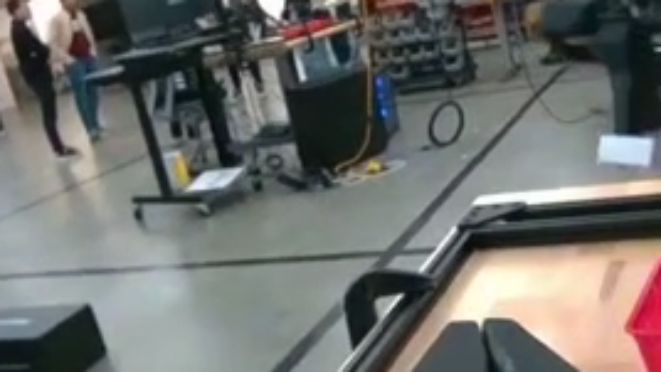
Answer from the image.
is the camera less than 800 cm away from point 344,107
Yes
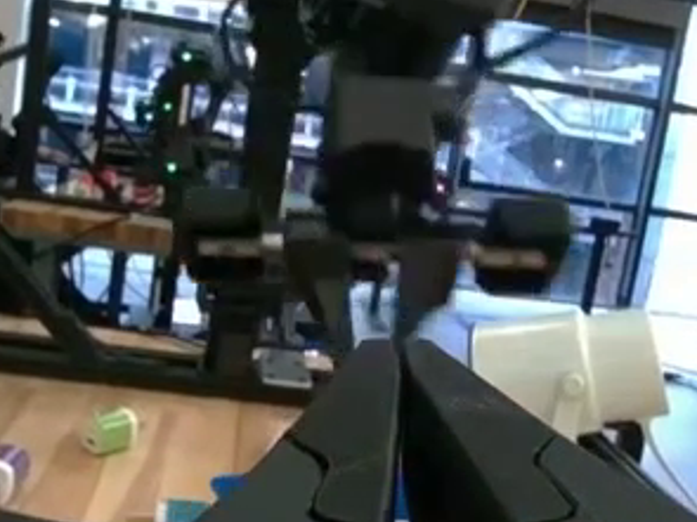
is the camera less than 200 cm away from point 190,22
No
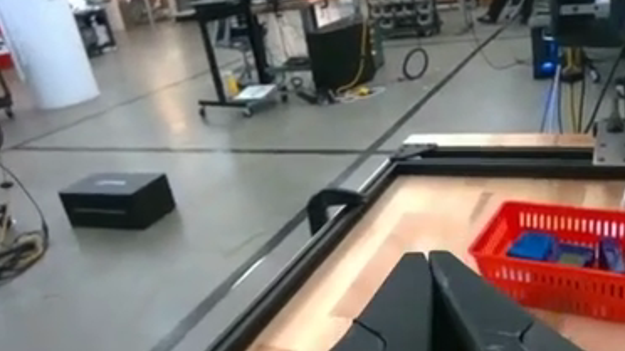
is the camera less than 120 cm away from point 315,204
Yes
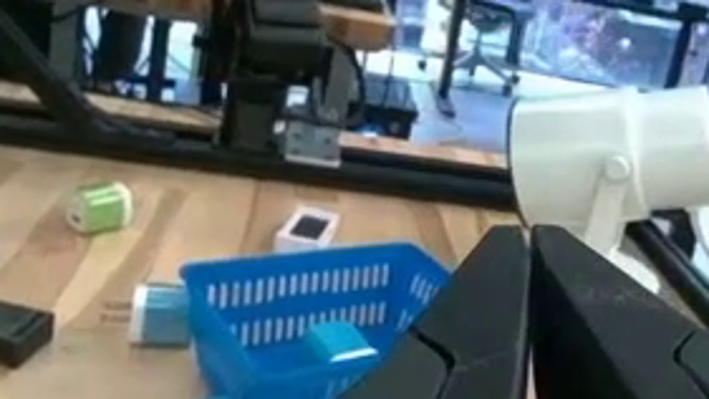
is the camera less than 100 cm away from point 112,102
Yes
